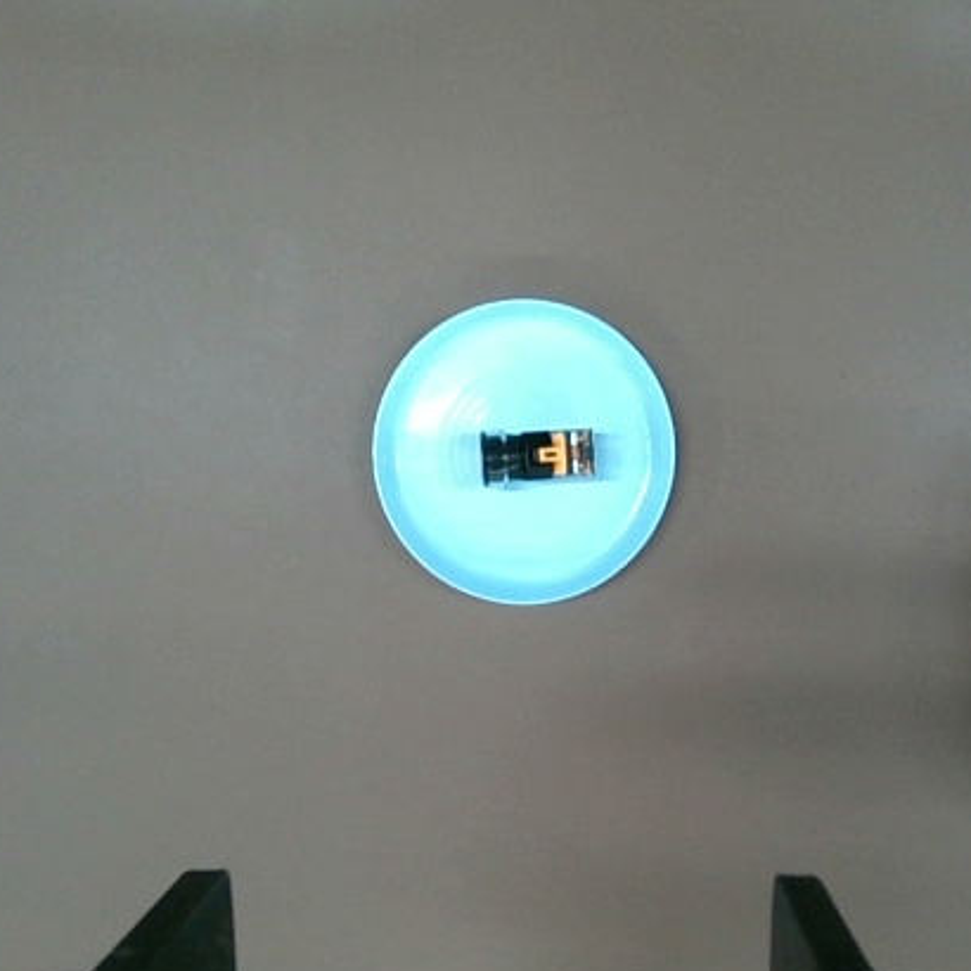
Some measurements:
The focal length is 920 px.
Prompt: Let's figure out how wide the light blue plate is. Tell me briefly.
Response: The light blue plate is roughly 7 inches across.

